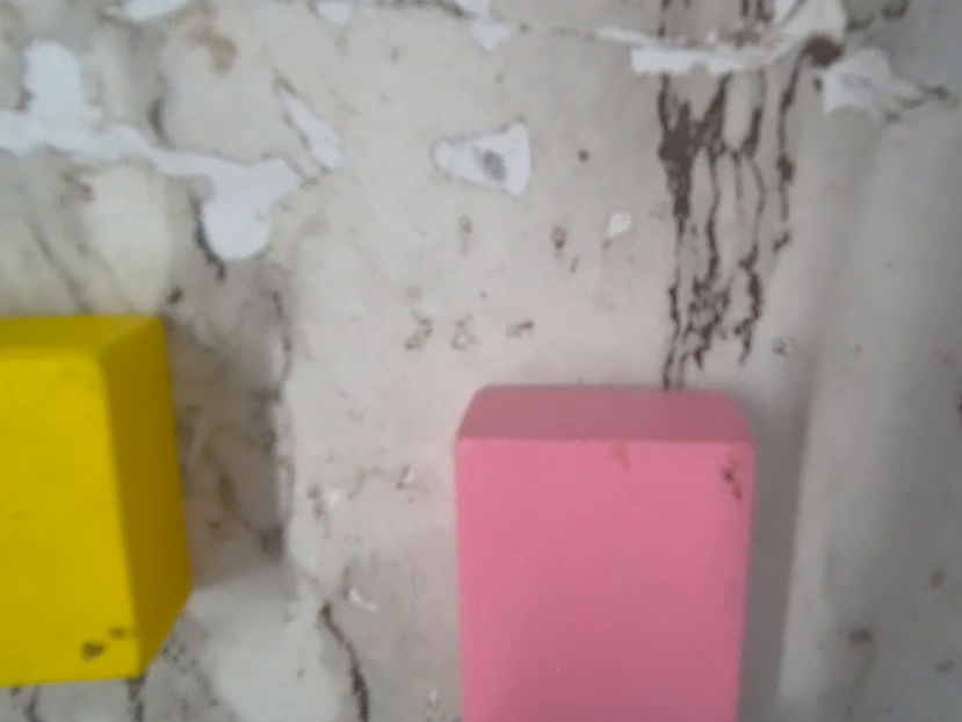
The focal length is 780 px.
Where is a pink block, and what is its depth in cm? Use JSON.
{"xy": [602, 481], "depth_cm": 7.6}
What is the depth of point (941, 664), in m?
0.11
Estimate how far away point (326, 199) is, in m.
0.08
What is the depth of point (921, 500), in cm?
10.0
